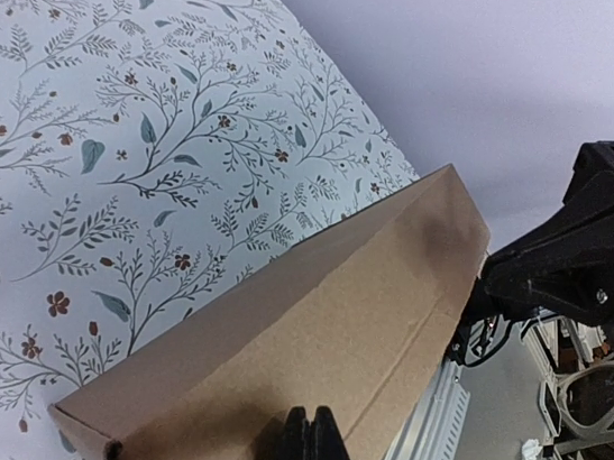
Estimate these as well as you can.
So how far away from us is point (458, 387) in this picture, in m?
0.48 metres
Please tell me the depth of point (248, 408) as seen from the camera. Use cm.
9 centimetres
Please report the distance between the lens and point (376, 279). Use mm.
146 millimetres
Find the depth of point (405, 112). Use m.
0.65 metres
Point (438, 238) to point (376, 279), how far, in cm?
7 centimetres
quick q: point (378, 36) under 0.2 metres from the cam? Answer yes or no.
No
